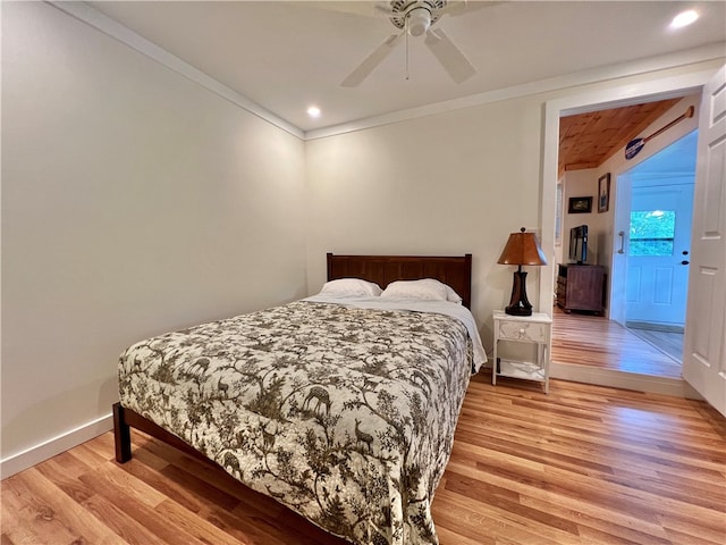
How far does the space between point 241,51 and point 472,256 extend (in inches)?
103

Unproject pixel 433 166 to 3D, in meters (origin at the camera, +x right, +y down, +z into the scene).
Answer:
(0.74, -1.10, 3.13)

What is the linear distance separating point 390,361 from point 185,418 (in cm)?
99

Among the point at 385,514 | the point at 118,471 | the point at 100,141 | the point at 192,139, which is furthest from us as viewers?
the point at 192,139

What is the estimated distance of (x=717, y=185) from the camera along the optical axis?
204cm

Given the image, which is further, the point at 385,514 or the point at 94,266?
the point at 94,266

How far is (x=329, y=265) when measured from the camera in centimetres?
370

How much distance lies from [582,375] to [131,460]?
11.2 feet

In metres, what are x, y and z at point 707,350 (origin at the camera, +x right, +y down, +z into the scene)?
(2.38, 0.54, 2.09)

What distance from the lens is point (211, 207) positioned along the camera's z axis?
2662mm

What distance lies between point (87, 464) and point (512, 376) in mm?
2972

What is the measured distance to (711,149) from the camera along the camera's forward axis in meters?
2.12

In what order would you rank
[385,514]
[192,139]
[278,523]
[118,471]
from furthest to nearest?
[192,139] → [118,471] → [278,523] → [385,514]

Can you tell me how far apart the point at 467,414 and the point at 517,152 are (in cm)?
232

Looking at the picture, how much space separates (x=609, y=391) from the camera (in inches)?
98.3

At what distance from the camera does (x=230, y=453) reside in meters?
1.26

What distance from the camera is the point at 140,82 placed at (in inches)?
83.7

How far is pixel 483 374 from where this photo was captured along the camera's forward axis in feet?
9.53

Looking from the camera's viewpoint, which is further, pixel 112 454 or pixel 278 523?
pixel 112 454

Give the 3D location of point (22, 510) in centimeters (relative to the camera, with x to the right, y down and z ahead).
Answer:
(-158, 110, 140)

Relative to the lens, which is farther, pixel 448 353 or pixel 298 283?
pixel 298 283

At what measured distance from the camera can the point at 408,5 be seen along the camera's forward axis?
5.12 feet

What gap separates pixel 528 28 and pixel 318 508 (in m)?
2.92
